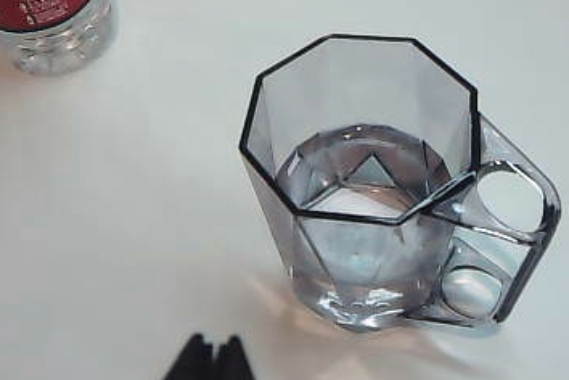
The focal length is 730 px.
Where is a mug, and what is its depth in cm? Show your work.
Location: (368, 145)
Edge pixels: (344, 34), (458, 325)
Apparent size = sqrt((458 - 344)**2 + (325 - 34)**2) = 313 px
Real size ~ 12.1 cm
Depth = focal length * real size / apparent size = 730 * 12.1 / 313 = 28.2 cm
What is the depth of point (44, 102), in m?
0.394
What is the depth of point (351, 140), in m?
0.300
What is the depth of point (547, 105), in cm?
36.2
